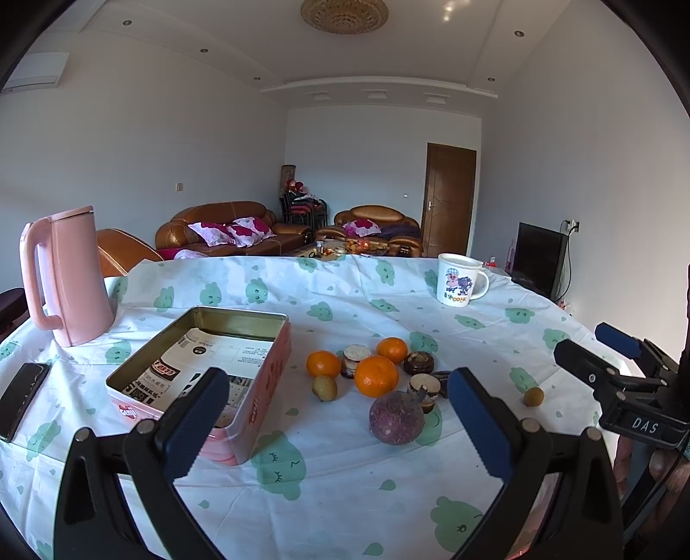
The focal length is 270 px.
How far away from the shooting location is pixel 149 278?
16.93 inches

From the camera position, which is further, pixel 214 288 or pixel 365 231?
pixel 365 231

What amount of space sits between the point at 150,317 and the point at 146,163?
8.545 ft

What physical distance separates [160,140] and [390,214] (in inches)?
132.74

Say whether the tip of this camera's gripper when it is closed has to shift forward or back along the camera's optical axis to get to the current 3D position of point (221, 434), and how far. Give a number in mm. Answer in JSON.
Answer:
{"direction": "forward", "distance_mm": 25}

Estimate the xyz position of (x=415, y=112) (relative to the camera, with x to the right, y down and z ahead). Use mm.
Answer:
(1344, -3163, 3634)

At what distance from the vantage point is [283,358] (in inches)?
11.69

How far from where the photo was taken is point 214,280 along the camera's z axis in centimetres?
48.3

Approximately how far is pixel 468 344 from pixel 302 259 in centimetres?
36.6

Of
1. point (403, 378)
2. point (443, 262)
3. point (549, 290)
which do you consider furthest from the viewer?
point (549, 290)

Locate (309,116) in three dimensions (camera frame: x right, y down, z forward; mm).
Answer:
(-518, -3334, 4083)

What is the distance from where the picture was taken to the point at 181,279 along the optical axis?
0.455 m

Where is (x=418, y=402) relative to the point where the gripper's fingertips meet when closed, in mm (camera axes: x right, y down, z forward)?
(68, 56, 71)

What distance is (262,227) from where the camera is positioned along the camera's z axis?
3.206 meters

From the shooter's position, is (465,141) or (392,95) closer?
(392,95)

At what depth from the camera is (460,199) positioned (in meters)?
3.952

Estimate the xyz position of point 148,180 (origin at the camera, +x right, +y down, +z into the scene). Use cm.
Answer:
(-192.1, -116.5, 198.2)

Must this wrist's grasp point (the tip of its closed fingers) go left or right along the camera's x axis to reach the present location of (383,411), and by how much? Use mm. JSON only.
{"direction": "right", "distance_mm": 37}

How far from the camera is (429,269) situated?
619mm

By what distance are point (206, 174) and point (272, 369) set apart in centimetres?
336.7

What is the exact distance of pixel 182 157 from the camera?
231.9cm

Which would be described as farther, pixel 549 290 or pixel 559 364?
pixel 549 290

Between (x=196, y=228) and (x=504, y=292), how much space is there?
264.2cm

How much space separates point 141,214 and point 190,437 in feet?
9.363

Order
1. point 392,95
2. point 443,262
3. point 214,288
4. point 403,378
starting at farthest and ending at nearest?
1. point 392,95
2. point 443,262
3. point 214,288
4. point 403,378

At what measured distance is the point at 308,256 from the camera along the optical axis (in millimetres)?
2110

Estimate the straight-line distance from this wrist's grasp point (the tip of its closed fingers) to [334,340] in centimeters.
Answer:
24.7
